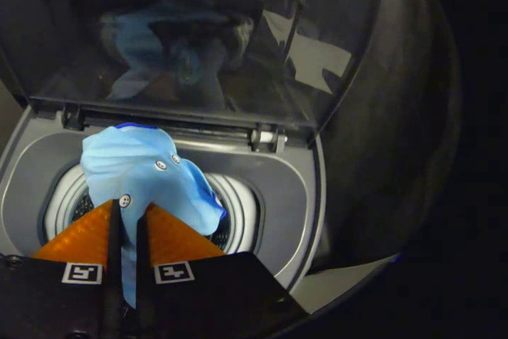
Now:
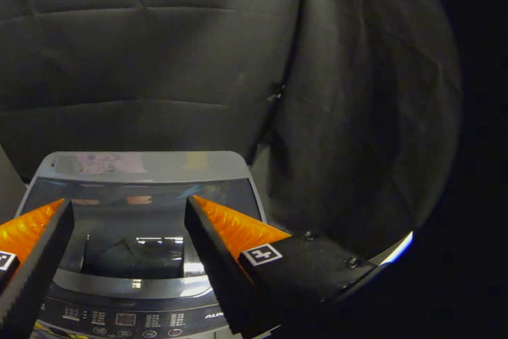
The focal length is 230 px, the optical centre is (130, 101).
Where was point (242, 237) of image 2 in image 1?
on the gripper
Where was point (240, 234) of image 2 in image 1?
on the gripper
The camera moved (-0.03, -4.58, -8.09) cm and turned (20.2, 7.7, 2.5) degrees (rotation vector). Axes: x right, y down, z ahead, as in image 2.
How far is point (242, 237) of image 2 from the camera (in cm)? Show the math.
Same point in image 1: it moves with the camera, so can't triangulate
Depth ~ 8.2 cm
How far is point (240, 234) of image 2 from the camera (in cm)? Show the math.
Same point in image 1: it moves with the camera, so can't triangulate
Depth ~ 8.5 cm
